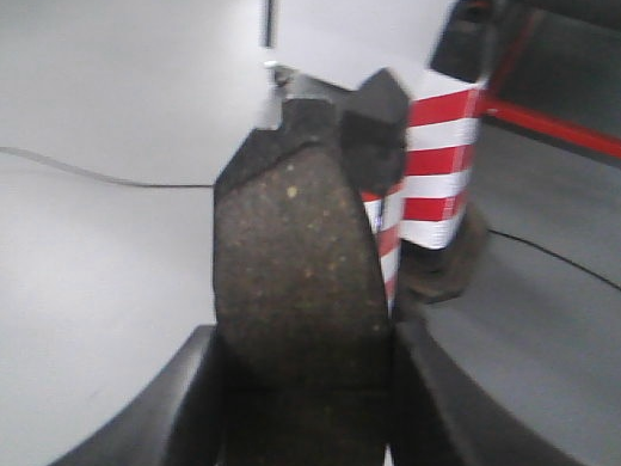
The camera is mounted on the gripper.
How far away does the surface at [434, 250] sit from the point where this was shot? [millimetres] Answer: The camera is 1415 millimetres from the surface at [434, 250].
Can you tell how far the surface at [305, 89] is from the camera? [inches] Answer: It's about 78.7 inches away.
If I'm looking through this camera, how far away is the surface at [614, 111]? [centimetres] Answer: It's roughly 204.4 centimetres from the lens.
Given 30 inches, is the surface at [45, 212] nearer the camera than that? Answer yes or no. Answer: No.
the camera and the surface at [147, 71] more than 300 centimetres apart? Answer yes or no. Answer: No.
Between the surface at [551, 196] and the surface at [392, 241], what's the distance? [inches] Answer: The distance is about 36.0 inches.
